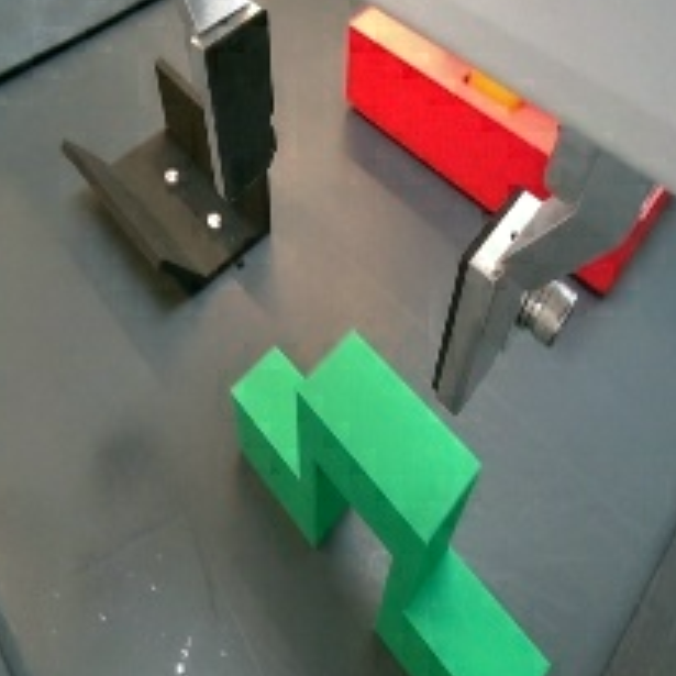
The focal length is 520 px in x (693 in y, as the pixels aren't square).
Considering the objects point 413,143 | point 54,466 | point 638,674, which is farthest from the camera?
point 413,143

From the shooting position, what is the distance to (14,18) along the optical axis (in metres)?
0.443

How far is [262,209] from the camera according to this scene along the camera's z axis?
34.5cm

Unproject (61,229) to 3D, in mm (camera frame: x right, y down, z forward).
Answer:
(-197, -58, 358)

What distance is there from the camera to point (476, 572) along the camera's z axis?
0.840 ft

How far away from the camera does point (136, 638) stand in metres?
0.233

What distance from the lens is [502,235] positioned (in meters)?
0.109

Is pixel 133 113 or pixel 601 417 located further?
pixel 133 113

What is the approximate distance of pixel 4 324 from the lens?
316 mm

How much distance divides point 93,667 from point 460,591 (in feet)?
0.549

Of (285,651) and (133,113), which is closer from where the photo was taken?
(285,651)

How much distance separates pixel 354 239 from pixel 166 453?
16.8 centimetres

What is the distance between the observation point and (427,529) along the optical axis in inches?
6.38

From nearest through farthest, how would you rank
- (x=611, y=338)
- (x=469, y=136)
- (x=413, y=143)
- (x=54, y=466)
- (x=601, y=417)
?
(x=54, y=466)
(x=601, y=417)
(x=611, y=338)
(x=469, y=136)
(x=413, y=143)

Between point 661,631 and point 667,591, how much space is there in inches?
0.69

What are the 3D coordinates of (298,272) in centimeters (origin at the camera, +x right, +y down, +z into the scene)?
(-2.7, -3.3, 34.6)

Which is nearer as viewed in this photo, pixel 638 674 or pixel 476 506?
pixel 638 674

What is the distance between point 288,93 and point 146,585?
0.320 meters

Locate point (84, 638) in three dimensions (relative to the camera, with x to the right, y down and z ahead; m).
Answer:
(-0.120, 0.107, 0.232)

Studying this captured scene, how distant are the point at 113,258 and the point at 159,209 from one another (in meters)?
0.042

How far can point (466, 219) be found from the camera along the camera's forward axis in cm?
37.6

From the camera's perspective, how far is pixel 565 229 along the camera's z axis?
0.312 feet

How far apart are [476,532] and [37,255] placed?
31.3 cm
